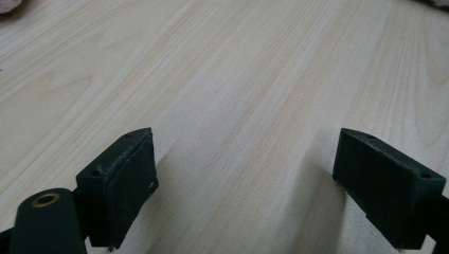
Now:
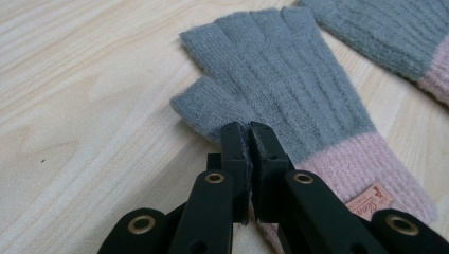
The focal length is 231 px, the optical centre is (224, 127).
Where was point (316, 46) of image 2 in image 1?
out of view
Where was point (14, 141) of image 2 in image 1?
[43, 82]
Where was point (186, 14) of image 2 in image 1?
out of view
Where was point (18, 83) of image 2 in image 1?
[44, 44]
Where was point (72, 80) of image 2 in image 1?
[85, 37]
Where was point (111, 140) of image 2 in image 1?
[119, 72]
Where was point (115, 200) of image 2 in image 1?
[126, 113]
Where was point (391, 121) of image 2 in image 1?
[380, 25]
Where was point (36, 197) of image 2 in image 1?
[62, 117]
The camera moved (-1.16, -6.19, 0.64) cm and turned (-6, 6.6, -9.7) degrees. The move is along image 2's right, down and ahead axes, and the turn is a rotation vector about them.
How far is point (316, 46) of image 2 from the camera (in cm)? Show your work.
Same point in image 1: out of view, so can't triangulate
Depth by eye ≈ 15.7 cm
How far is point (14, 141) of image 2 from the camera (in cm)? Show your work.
Same point in image 1: (43, 82)
Lens distortion: small
Without the rotation = (43, 82) rotated by (6, -6.6, 9.7) degrees = (2, 13)
Disparity in y = 13 − 141 = -128 px
Pixels from centre = 13 − 127 = -114 px
Depth = (focal length × move down − pixels from centre × move ahead) ÷ disparity = (231 × (-6.19) − (-114) × 0.64) ÷ (-128) = (-1429.89 − (-72.96)) ÷ (-128) = -1356.93 ÷ (-128) = 10.6 cm
